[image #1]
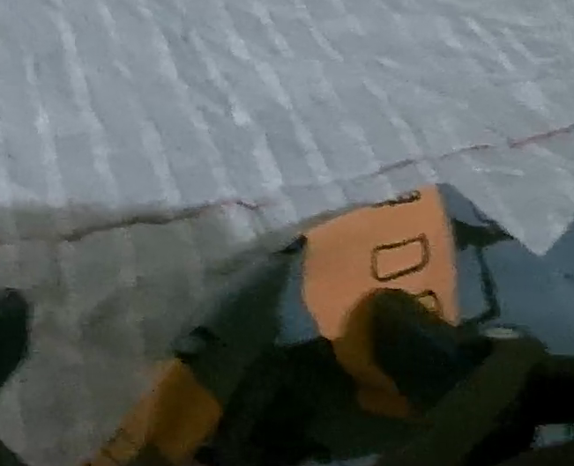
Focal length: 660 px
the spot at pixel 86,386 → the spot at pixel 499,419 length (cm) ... 12.0
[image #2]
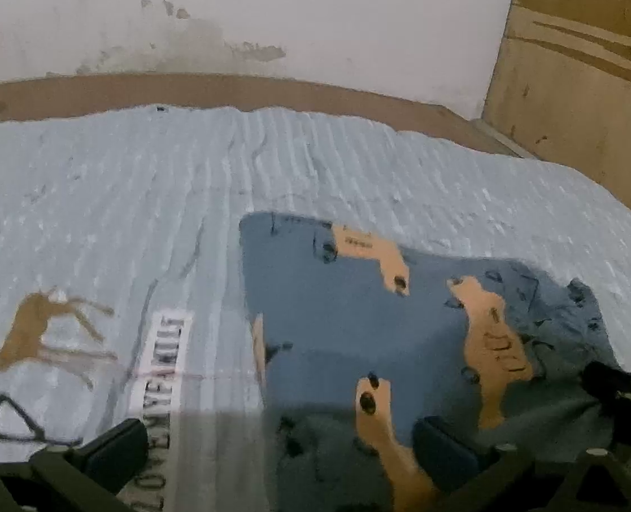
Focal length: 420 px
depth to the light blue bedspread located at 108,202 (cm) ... 31.7
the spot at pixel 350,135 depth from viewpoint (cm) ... 52.6
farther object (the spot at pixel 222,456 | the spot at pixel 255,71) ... spot at pixel 255,71
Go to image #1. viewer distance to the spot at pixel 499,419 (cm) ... 8.1
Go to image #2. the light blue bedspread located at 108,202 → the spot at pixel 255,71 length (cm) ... 113.0
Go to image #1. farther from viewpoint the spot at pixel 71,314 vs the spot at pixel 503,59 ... spot at pixel 503,59
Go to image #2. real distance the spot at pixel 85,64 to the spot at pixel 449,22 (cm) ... 124.1
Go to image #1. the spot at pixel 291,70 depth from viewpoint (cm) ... 25.5
